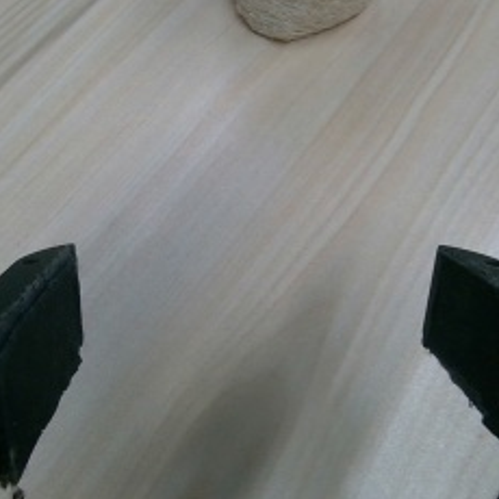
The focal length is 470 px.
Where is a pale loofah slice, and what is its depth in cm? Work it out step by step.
Pixel: (287, 9)
Edge pixels: (237, 11), (359, 11)
Span in the image = 359 - 237 = 122 px
Physical span: about 4.9 cm
Depth = focal length * physical span / span in the image = 470 * 4.9 / 122 = 18.9 cm
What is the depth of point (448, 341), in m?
0.091
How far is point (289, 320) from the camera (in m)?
0.153
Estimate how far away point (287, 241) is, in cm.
16.2
